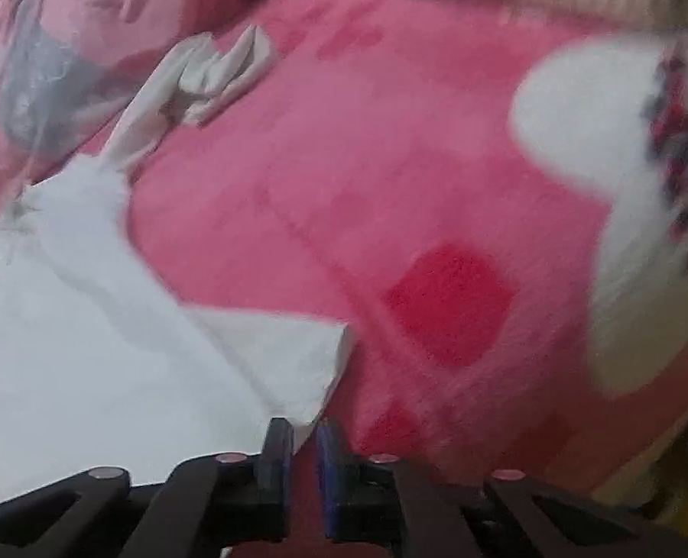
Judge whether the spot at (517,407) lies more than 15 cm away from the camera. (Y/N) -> Y
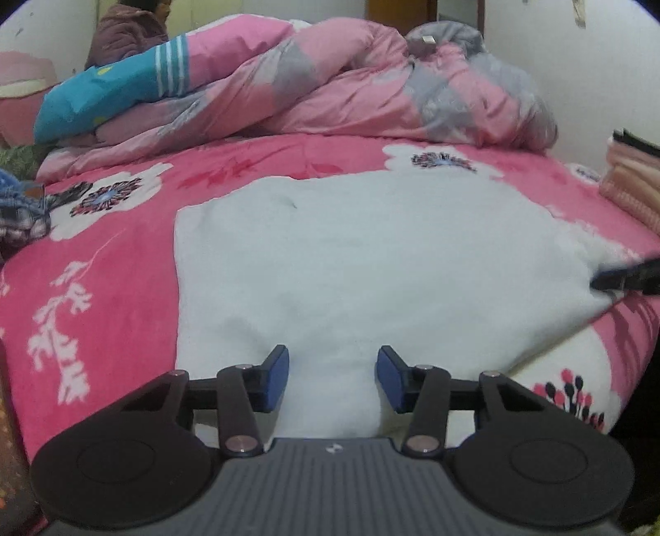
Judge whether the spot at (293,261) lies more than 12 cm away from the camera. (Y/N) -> Y
